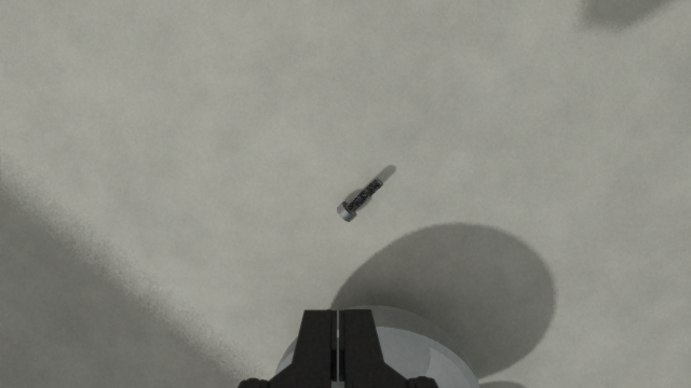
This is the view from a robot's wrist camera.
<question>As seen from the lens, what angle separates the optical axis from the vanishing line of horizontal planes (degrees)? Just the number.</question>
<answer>65</answer>
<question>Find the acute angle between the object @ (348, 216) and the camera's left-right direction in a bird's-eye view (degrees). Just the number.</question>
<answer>47</answer>
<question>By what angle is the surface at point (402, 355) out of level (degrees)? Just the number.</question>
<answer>0</answer>
